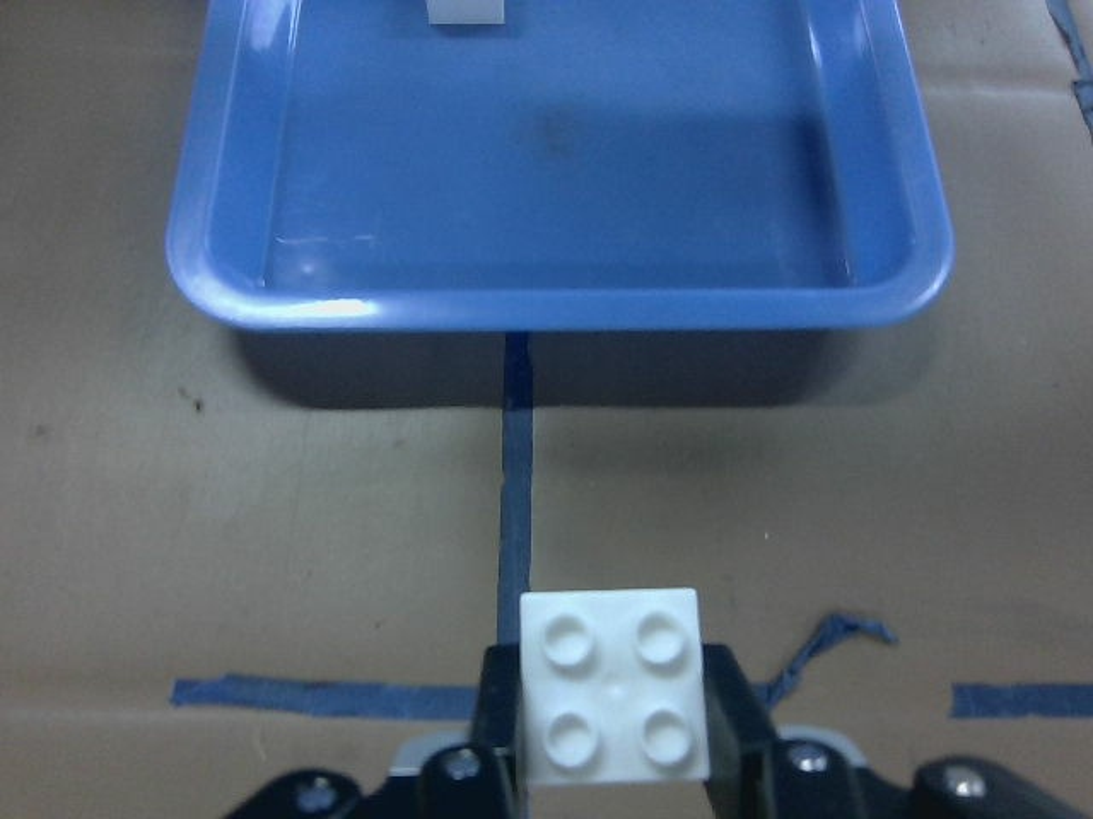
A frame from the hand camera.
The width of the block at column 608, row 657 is 3.1 cm.
